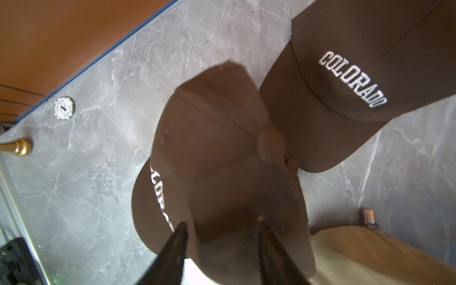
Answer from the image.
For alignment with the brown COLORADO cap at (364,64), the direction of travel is right.
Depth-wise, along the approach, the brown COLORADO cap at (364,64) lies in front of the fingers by 104 mm.
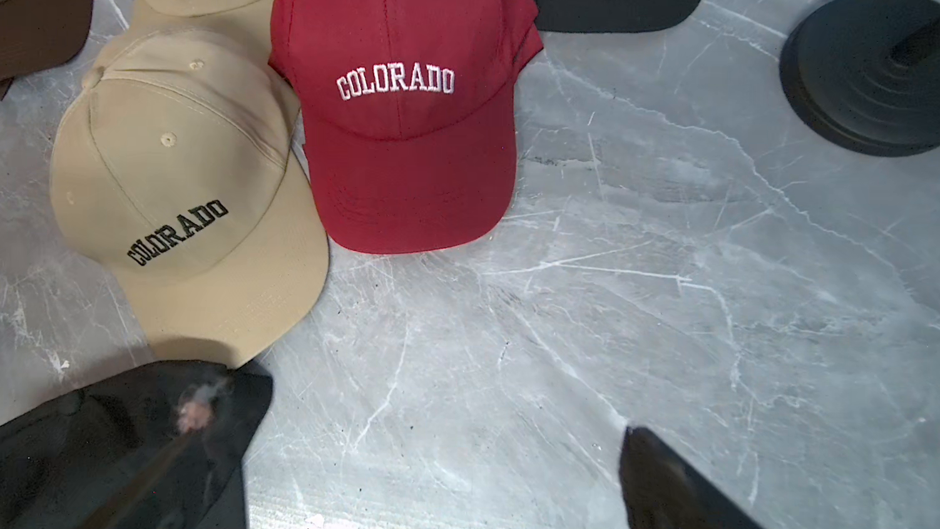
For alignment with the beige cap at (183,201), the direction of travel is left.
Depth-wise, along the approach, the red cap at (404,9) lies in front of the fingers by 221 mm.
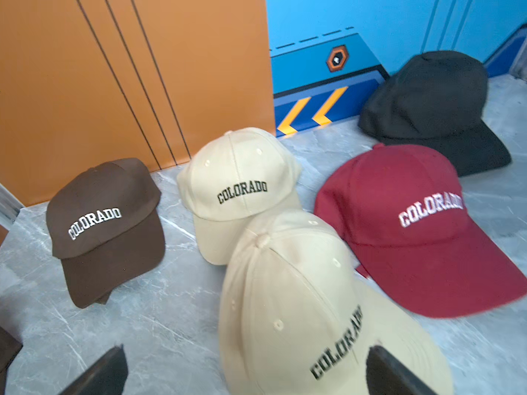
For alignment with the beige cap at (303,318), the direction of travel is right.
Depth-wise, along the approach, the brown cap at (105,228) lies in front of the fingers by 266 mm.
